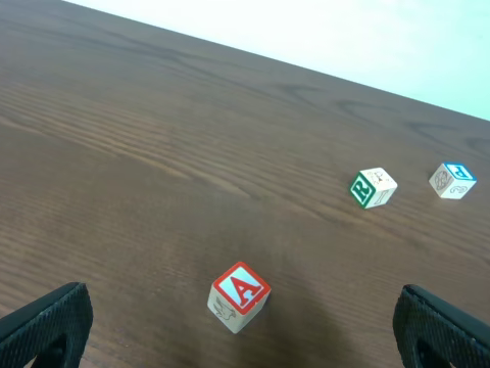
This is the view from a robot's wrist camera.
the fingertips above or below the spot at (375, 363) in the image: above
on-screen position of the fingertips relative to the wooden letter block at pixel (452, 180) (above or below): below
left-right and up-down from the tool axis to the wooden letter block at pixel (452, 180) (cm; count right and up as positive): (23.5, -8.4)
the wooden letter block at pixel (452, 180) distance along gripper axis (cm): 25.9
